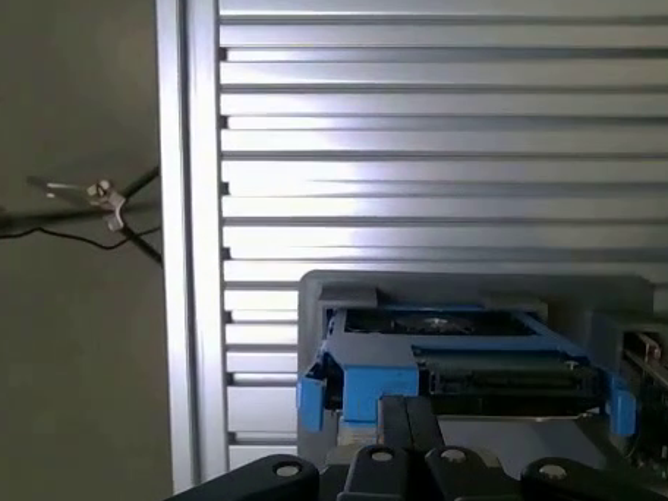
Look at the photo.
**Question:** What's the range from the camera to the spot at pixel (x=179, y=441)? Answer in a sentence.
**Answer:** In camera coordinates, the spot at pixel (x=179, y=441) has a depth of 0.375 metres.

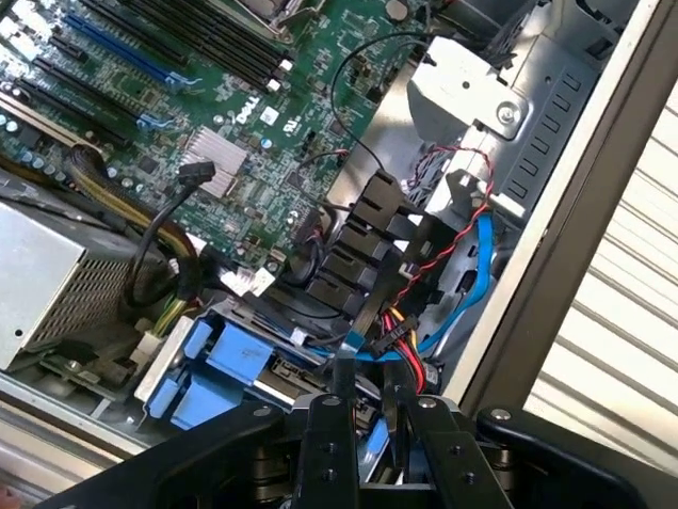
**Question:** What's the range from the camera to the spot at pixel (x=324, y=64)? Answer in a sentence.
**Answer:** In camera coordinates, the spot at pixel (x=324, y=64) has a depth of 0.368 metres.

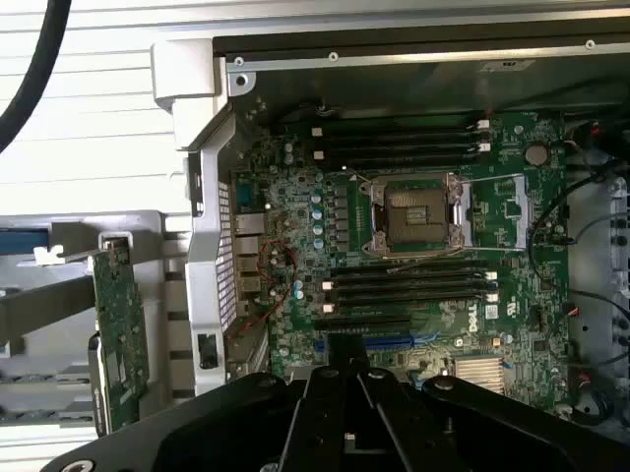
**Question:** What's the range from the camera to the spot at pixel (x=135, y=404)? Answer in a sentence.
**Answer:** In camera coordinates, the spot at pixel (x=135, y=404) has a depth of 0.345 metres.

